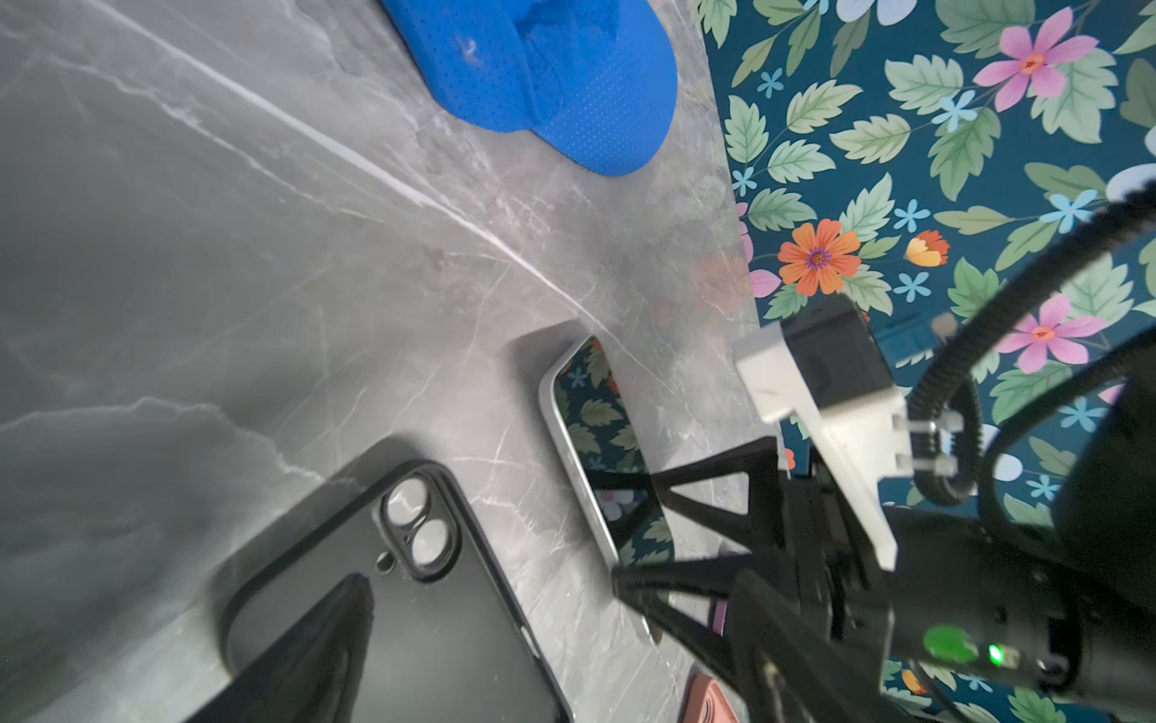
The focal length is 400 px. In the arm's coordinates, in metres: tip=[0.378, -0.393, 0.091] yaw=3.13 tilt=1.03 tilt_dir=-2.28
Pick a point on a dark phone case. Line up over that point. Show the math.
Dark phone case: at (455, 666)
Spot straight below the gripper: (397, 560)
Gap right in the image: about 0.030 m
Gap up in the image: about -0.041 m
Image right, in the arm's axes = (cos(yaw), sin(yaw)) = (cos(3.13), sin(3.13)) = (-1.000, 0.012)
Image up, in the arm's axes = (-sin(yaw), cos(yaw)) = (-0.012, -1.000)
Move = gap right * image right + gap up * image up = 0.030 * (-1.000, 0.012) + (-0.041) * (-0.012, -1.000) = (-0.030, 0.041) m
Goal = tip + move = (0.378, -0.393) + (-0.030, 0.041) = (0.348, -0.352) m
Length of the move = sqrt((-0.030)^2 + 0.041^2) = 0.051 m
Lined up already (within 0.02 m)? 0.051 >= 0.02, so no
